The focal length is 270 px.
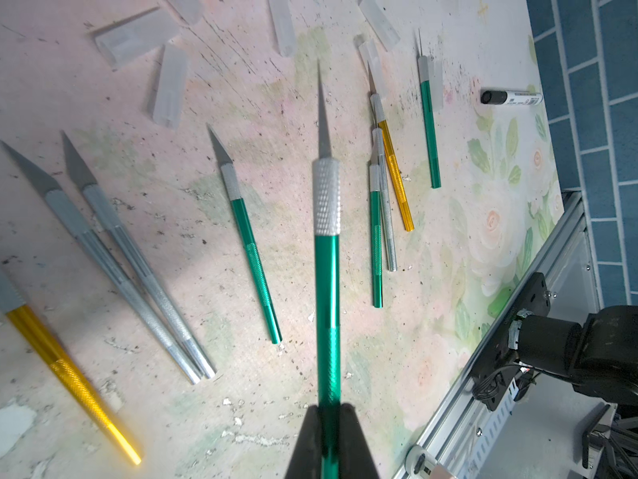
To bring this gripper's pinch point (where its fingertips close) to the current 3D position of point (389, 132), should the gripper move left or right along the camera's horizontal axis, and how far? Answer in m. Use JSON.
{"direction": "right", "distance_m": 0.058}

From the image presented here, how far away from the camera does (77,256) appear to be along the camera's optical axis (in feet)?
0.45

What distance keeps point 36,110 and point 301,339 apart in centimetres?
18.2

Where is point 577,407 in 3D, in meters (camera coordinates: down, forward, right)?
(0.310, 0.491, 0.513)

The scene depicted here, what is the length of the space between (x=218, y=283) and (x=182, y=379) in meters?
0.06

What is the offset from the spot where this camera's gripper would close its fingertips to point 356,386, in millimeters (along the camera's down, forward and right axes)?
(62, 131, 28)

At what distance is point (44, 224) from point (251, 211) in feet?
0.32

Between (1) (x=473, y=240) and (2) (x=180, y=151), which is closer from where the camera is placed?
(2) (x=180, y=151)

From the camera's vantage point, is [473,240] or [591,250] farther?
[591,250]

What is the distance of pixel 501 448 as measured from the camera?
349 mm

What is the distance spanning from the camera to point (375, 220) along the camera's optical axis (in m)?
0.23

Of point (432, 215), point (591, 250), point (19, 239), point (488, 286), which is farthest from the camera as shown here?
point (591, 250)

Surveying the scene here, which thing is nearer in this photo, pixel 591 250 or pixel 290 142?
pixel 290 142

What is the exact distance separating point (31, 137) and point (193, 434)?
0.547 feet

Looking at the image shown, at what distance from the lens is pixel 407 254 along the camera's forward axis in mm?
253

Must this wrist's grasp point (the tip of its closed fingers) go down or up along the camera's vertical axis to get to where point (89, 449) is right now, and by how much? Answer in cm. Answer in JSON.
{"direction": "down", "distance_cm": 4.5}

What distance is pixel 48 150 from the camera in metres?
0.13

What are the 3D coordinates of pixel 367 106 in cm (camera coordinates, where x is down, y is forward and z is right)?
(-10.2, 22.7, 4.1)

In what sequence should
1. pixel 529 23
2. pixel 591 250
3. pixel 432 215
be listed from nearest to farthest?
pixel 432 215
pixel 529 23
pixel 591 250

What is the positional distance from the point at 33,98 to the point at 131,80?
0.132 feet

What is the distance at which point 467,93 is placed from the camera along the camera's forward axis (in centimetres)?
29.6

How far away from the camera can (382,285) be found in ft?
0.78

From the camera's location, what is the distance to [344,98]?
0.707 feet

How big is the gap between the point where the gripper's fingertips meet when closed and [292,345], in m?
0.11

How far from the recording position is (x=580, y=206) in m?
0.48

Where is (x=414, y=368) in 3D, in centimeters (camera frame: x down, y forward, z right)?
(12.2, 26.0, 9.7)

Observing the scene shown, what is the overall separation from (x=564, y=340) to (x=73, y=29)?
47.9cm
